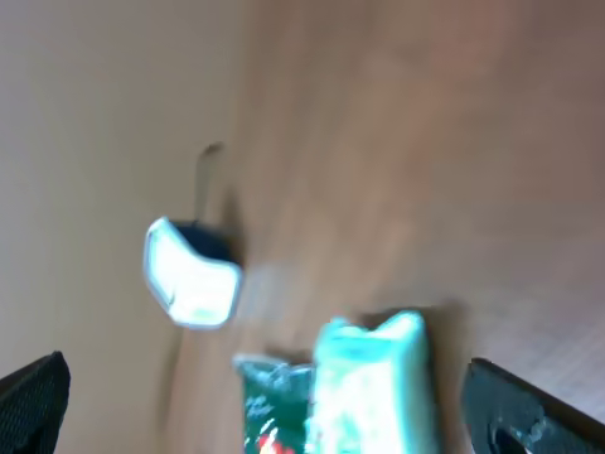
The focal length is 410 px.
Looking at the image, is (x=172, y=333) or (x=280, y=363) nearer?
(x=280, y=363)

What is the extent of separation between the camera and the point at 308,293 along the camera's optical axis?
1.056 feet

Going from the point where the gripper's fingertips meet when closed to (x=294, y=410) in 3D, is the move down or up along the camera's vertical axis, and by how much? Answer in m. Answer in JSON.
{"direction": "down", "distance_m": 0.097}

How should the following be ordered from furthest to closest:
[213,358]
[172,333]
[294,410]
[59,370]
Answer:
[172,333], [213,358], [294,410], [59,370]

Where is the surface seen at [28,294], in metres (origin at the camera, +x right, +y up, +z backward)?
(-0.411, -0.101, -0.575)

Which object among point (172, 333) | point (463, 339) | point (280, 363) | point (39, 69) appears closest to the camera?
point (463, 339)

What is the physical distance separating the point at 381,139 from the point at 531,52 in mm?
96

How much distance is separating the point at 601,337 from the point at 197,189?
0.52 meters

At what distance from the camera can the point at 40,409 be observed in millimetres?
78

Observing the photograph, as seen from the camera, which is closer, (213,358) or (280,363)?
(280,363)

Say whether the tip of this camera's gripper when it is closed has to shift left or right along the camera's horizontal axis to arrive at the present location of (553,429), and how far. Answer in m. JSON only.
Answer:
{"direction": "right", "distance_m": 0.049}

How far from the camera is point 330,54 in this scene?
1.047ft

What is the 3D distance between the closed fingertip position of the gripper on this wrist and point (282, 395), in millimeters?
235

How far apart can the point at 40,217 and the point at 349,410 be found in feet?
1.65

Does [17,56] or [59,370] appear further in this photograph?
[17,56]

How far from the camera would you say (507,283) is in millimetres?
174

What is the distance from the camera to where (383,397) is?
191 millimetres

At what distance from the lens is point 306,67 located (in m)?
0.35

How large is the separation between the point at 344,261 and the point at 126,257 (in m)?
0.44

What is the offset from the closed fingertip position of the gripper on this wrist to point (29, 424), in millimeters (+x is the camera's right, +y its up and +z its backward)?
(-44, -4, 20)

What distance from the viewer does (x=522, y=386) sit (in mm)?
80

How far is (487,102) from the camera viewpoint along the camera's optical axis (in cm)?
19.0

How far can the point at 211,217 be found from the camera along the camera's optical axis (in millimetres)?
603

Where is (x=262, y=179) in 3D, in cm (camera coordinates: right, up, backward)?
(-4.3, 5.0, -42.9)

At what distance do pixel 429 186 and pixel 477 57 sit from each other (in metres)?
0.06

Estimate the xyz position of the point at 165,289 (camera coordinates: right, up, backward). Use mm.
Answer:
(-167, -76, -486)

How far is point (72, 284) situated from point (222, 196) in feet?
0.90
